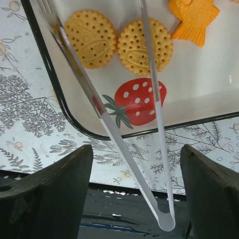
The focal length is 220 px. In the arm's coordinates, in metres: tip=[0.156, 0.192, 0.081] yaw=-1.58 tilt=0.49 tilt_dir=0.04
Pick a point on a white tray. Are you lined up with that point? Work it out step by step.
White tray: at (223, 80)
Going straight down, the gripper lands at: (138, 112)
Offset right in the picture ≈ 0.082 m
Offset up in the picture ≈ 0.032 m
Picture right, in the arm's axes = (cos(yaw), sin(yaw)) = (cos(-1.58), sin(-1.58)) = (-0.009, -1.000)
Picture up, in the arm's axes = (-sin(yaw), cos(yaw)) = (1.000, -0.009)
Move = offset right * picture right + offset up * picture up = 0.082 * (-0.009, -1.000) + 0.032 * (1.000, -0.009) = (0.031, -0.082) m
New position = tip + move = (0.156, 0.192) + (0.031, -0.082) = (0.187, 0.110) m
Distance to move = sqrt(0.031^2 + (-0.082)^2) = 0.088 m
Lined up (within 0.02 m)? 0.088 >= 0.02, so no
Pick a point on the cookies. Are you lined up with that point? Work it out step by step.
Cookies: at (90, 37)
Going straight down, the gripper lands at: (138, 112)
Offset right in the picture ≈ -0.040 m
Offset up in the picture ≈ 0.072 m
Picture right, in the arm's axes = (cos(yaw), sin(yaw)) = (cos(-1.58), sin(-1.58)) = (-0.009, -1.000)
Picture up, in the arm's axes = (-sin(yaw), cos(yaw)) = (1.000, -0.009)
Move = offset right * picture right + offset up * picture up = -0.040 * (-0.009, -1.000) + 0.072 * (1.000, -0.009) = (0.072, 0.039) m
New position = tip + move = (0.156, 0.192) + (0.072, 0.039) = (0.228, 0.231) m
Distance to move = sqrt(0.072^2 + 0.039^2) = 0.082 m
Lined up (within 0.02 m)? 0.082 >= 0.02, so no
